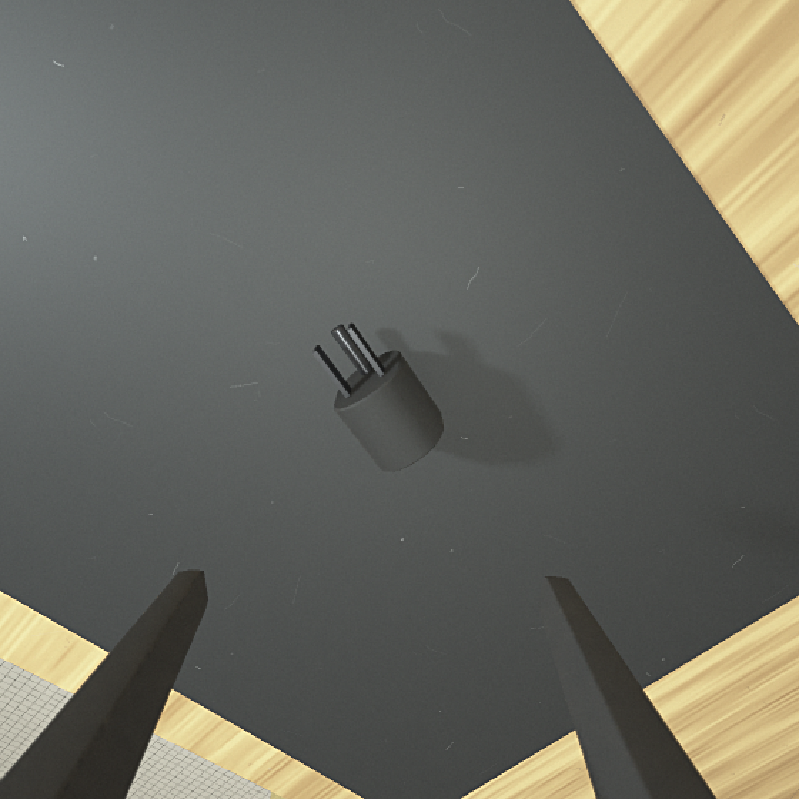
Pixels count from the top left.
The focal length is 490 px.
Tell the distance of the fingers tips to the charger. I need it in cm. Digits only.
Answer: 6.3
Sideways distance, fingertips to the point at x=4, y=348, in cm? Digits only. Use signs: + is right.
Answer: -13.3
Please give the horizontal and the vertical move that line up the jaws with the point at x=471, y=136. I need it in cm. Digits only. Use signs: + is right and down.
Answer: 2.6, -8.4
